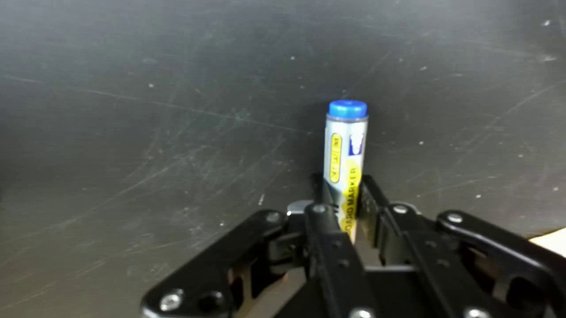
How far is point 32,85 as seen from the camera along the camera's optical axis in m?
0.150

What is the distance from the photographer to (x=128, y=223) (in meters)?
0.196

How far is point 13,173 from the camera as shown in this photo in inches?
6.82

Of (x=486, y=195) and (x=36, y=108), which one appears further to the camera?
(x=486, y=195)

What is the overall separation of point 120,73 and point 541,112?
21.4 cm

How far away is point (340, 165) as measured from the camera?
154 millimetres

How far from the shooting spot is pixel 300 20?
14.2 cm

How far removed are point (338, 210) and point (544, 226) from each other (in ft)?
0.520

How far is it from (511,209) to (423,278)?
0.163m

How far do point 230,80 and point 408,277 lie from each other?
0.368ft

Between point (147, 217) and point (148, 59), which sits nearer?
point (148, 59)

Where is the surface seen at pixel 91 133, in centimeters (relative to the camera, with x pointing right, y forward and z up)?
(-9.8, 16.4, 1.4)

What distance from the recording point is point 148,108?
0.521 ft

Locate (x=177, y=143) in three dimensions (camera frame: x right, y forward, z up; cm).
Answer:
(-5.6, 17.0, 0.9)

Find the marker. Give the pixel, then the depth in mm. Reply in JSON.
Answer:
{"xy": [347, 145], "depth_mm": 149}

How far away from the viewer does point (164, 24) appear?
0.140 m

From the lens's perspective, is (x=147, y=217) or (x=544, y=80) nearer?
(x=544, y=80)

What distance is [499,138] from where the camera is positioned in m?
0.180
